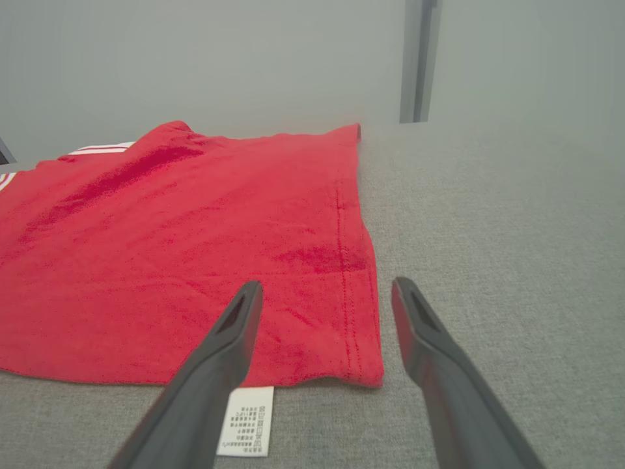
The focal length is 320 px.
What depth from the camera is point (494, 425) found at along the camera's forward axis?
5.6cm

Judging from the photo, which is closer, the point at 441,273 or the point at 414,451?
the point at 414,451

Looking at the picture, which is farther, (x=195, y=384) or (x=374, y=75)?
(x=374, y=75)

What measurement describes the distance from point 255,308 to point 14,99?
3.152 feet

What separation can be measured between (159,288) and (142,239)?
0.212 feet

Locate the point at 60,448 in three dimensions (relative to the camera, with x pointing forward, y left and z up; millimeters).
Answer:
(138, 115, -97)

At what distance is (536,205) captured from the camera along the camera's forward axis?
244 millimetres

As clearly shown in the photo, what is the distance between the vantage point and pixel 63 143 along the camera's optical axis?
78.4 cm

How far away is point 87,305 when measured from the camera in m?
0.203

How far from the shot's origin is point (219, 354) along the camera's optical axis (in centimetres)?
7.6

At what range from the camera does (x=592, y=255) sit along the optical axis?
20.1 cm

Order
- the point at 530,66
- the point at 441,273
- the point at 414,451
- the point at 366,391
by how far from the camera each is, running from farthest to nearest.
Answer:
the point at 530,66
the point at 441,273
the point at 366,391
the point at 414,451

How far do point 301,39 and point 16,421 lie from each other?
0.692 meters

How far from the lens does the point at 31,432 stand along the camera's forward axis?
0.145 m

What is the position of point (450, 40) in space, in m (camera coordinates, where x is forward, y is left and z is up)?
(0.632, -0.265, 0.372)

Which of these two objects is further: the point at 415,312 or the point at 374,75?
the point at 374,75

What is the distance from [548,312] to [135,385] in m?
0.228

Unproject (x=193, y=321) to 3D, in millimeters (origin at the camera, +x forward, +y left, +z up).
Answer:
(183, 69, -50)

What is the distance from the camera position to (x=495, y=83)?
66.6 cm

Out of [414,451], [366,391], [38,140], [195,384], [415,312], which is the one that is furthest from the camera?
[38,140]

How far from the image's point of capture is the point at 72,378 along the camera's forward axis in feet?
0.539

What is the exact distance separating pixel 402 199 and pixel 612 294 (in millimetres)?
151

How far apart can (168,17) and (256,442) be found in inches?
29.50
